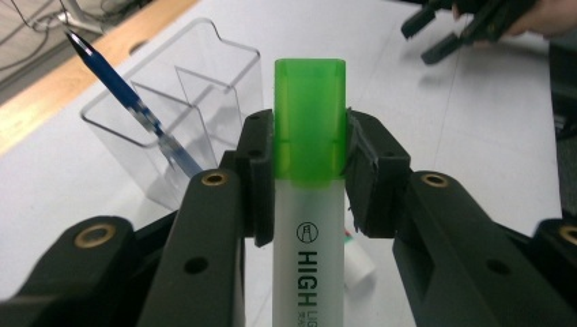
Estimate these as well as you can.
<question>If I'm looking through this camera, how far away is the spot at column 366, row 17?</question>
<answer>roughly 44.3 cm</answer>
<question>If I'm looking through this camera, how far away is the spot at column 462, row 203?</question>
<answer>roughly 7.1 cm</answer>
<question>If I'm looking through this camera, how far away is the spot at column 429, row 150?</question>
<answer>roughly 29.3 cm</answer>
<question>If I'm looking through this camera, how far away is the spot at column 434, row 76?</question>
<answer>roughly 36.1 cm</answer>
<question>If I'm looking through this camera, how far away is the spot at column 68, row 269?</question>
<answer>roughly 5.2 cm</answer>
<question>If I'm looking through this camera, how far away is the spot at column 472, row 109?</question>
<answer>roughly 32.8 cm</answer>
